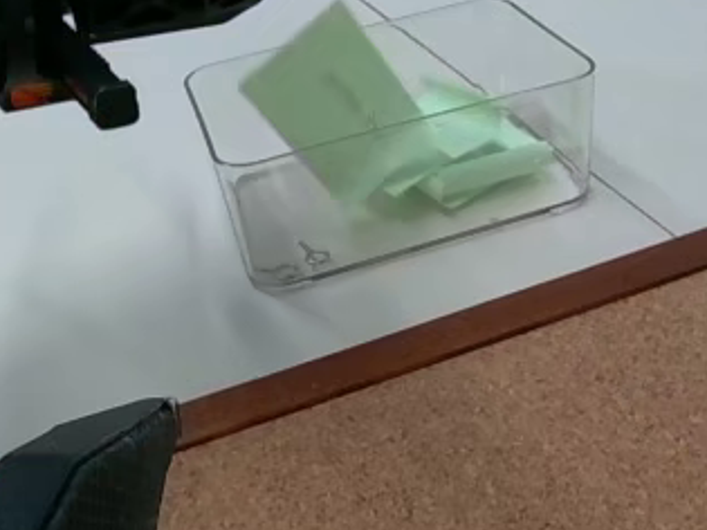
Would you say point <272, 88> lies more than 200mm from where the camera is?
Yes.
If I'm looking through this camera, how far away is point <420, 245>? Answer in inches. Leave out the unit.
13.6
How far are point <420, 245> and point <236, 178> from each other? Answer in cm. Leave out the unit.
7.5
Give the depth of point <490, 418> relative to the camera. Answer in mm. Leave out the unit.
253
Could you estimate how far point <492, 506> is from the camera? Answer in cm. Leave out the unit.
22.5
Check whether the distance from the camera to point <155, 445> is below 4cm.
No.
